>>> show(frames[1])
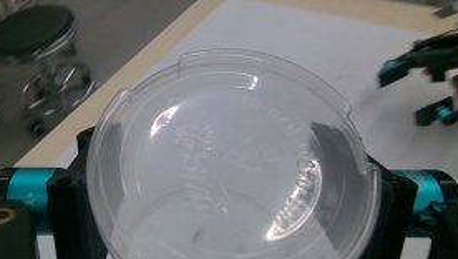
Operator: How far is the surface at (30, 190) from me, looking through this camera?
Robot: approximately 0.079 m
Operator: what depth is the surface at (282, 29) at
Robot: approximately 0.674 m
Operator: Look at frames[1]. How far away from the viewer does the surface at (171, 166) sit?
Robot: approximately 0.088 m
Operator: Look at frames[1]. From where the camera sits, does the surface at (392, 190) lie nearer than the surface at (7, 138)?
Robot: yes
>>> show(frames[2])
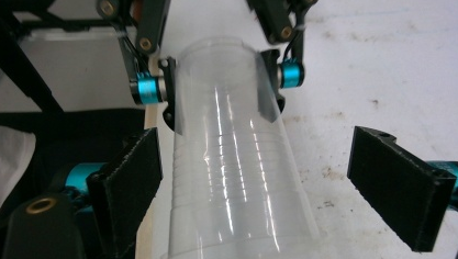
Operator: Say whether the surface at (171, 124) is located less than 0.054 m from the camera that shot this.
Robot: no
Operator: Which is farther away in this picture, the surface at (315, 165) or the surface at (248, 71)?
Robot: the surface at (315, 165)
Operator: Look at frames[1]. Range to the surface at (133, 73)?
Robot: approximately 0.629 m
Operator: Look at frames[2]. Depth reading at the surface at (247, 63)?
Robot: approximately 0.121 m
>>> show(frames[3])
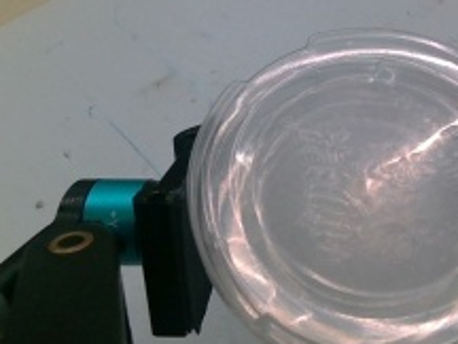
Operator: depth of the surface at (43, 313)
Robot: approximately 0.063 m
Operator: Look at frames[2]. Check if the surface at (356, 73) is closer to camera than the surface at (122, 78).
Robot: yes
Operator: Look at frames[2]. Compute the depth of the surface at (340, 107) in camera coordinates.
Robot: approximately 0.277 m
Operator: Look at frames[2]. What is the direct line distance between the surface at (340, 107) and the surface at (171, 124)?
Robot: approximately 0.217 m
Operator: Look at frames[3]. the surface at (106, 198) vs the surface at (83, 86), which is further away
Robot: the surface at (83, 86)
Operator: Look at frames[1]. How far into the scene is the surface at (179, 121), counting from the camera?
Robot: approximately 0.095 m
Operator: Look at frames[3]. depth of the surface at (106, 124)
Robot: approximately 0.308 m
